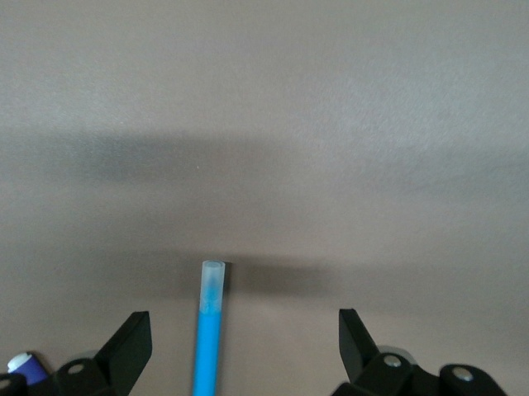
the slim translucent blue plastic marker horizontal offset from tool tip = left: 29 mm
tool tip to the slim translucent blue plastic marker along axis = 52 mm
